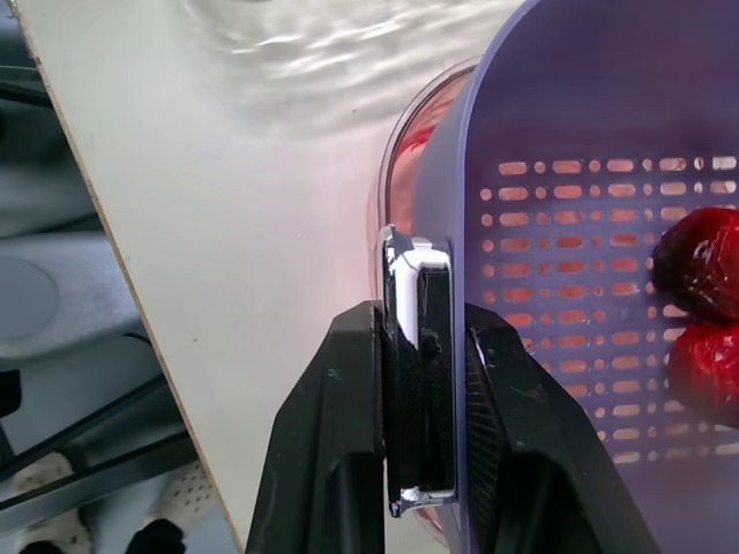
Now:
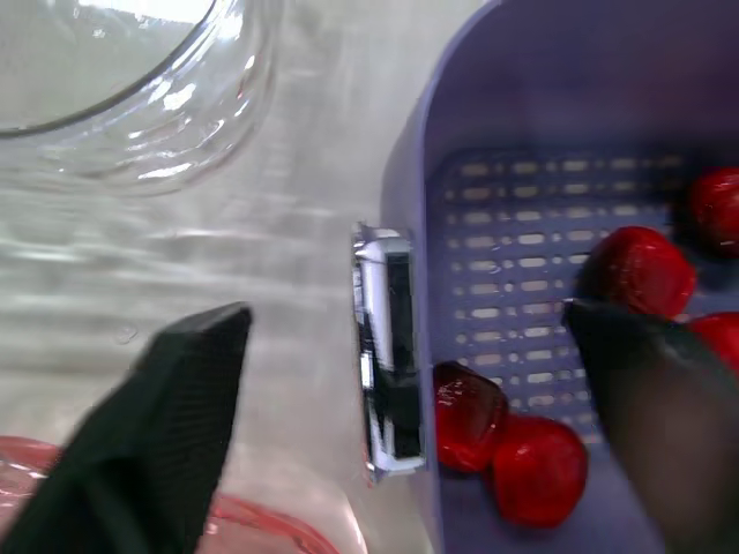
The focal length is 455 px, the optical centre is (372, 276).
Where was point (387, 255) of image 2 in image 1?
moved
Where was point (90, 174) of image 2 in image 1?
out of view
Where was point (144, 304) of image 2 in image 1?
[458, 33]
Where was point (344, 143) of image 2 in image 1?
out of view
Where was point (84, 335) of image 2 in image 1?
[431, 67]
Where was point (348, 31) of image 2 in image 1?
out of view
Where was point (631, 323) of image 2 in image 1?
on the gripper
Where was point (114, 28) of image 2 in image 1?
out of view
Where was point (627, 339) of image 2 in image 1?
on the gripper
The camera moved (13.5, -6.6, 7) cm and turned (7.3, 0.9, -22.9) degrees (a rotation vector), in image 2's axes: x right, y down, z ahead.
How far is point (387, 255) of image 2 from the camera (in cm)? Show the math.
In image 1: it moved, so can't triangulate
Depth by eye ≈ 8.3 cm
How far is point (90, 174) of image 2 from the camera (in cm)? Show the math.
In image 1: out of view, so can't triangulate
Depth by eye ≈ 13.5 cm
